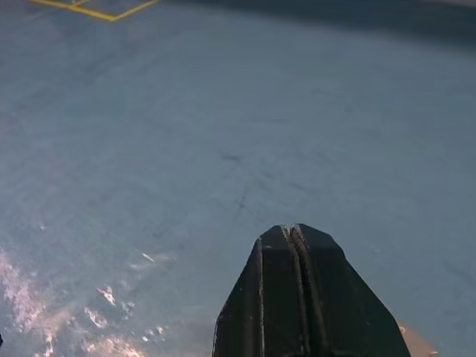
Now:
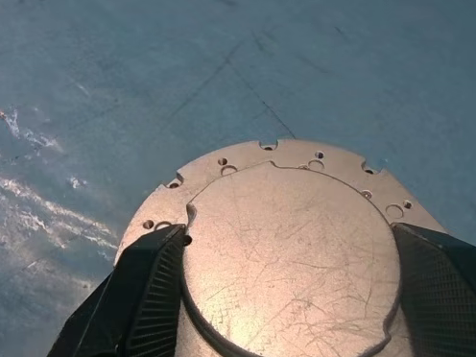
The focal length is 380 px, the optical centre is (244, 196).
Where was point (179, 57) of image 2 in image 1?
[208, 212]
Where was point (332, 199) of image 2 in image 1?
hidden
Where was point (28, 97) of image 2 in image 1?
[114, 274]
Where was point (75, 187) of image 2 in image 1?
[161, 333]
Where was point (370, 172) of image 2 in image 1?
hidden
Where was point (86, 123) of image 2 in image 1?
[157, 283]
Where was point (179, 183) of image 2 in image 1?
hidden
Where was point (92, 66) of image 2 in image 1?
[150, 238]
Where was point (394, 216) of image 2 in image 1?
hidden
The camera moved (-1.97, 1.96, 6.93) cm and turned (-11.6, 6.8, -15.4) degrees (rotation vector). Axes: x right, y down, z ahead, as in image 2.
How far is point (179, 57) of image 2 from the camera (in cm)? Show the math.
Same point in image 1: (208, 212)
Lens distortion: small
Corrected for the turn = (208, 212) rotated by (11.6, -6.8, 15.4) degrees = (169, 118)
Parallax in y = 118 - 57 = 61 px
Pixels from centre = 118 - 196 = -78 px
Depth = (focal length × move down - pixels from centre × move ahead) / parallax = (380 × 1.96 - (-78) × 6.93) / 61 = (744.8 - (-540.54)) / 61 = 1285.34 / 61 = 21.1 cm
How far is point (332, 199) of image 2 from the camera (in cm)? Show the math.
Same point in image 1: hidden, so can't triangulate
Estimated depth ≈ 10.8 cm
